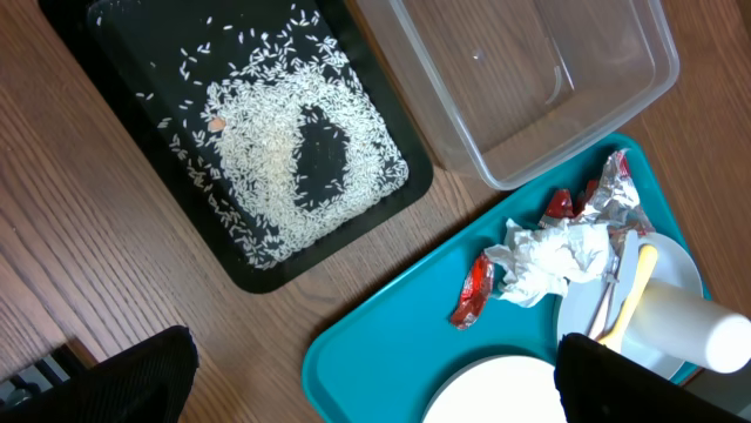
Operator: What is the distance between the camera and the teal tray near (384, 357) (cm)? Round it. Don't use digits.
Robot: thirty-seven centimetres
Operator: what correction lines the end effector up with the teal tray? horizontal and vertical
I need it in cm. Round it. Don't use digits.
Robot: one centimetre right, twenty-two centimetres down
